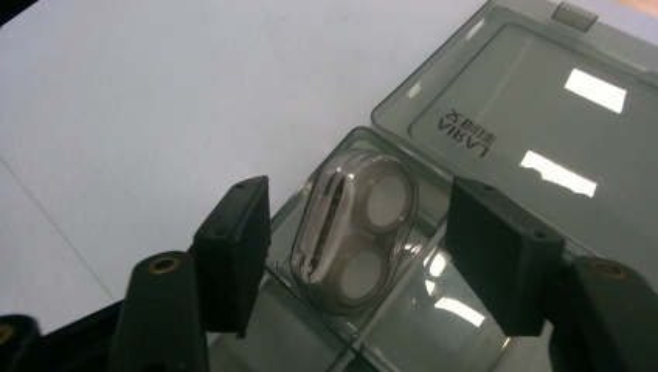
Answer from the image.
- the point at (303, 188) z-depth (cm): 17
- camera-to-point at (627, 199) distance (cm): 15
- camera proximity the point at (517, 182) vs the point at (337, 172): point at (337, 172)
- the point at (339, 281) z-depth (cm): 12
